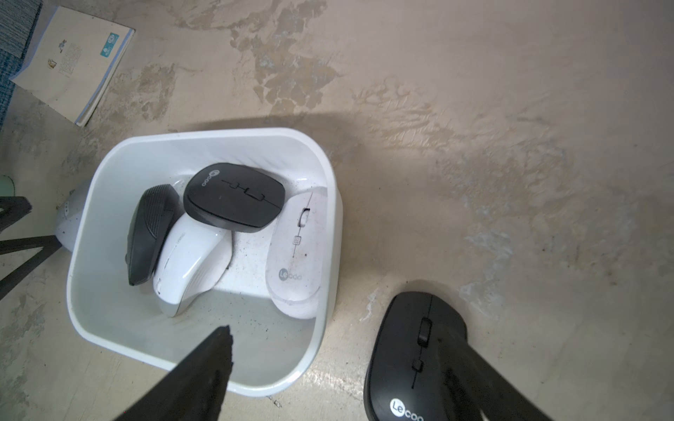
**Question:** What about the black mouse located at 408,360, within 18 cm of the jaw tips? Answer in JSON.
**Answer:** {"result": true}

